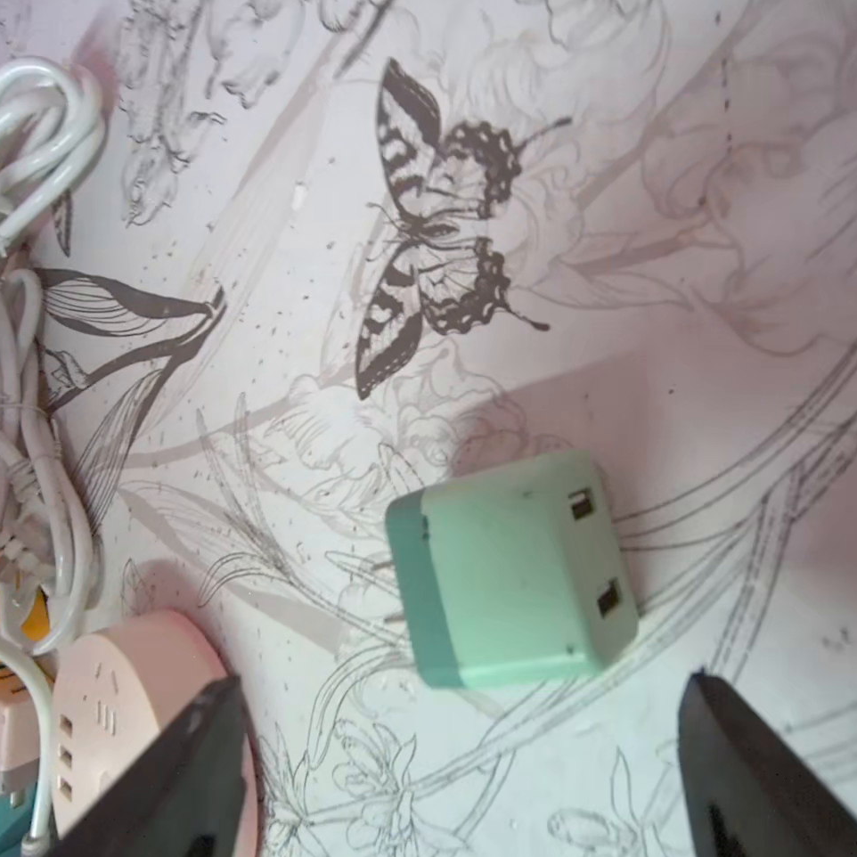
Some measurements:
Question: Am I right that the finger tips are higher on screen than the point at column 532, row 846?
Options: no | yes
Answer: yes

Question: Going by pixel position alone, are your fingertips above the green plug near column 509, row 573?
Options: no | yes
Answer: no

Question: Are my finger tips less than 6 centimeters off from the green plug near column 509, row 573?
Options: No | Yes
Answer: Yes

